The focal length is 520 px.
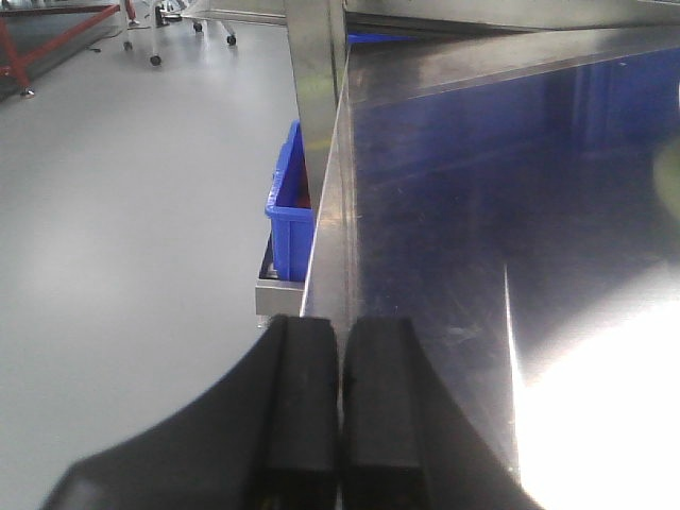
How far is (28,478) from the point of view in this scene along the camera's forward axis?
105.4cm

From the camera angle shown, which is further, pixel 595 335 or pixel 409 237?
pixel 409 237

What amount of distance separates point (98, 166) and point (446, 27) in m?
1.755

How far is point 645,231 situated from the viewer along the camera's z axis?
12.02 inches

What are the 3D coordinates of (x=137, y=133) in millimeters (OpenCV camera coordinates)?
(-820, -428, 2281)

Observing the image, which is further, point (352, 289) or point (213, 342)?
point (213, 342)

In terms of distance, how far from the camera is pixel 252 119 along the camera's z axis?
2355 mm

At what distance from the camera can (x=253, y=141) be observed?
2178 millimetres

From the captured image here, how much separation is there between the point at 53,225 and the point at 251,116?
0.976m

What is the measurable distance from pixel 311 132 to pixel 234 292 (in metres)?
0.852

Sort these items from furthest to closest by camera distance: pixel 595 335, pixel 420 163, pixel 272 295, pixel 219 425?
pixel 272 295 → pixel 420 163 → pixel 595 335 → pixel 219 425

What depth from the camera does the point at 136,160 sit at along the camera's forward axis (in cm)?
208.9

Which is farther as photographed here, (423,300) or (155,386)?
(155,386)

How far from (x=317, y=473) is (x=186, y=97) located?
2.691m

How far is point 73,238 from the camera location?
1686 mm

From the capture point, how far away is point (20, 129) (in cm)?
240.4

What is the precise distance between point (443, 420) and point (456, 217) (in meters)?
0.254

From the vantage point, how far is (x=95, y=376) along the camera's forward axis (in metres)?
1.232

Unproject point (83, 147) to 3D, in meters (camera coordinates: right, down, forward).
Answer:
(-1.015, -0.356, 2.204)

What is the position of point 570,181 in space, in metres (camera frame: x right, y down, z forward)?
(0.161, -0.035, 0.355)

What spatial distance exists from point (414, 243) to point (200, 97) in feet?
8.079

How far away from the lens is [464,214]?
12.88 inches

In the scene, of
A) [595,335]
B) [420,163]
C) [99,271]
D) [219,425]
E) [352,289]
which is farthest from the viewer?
[99,271]
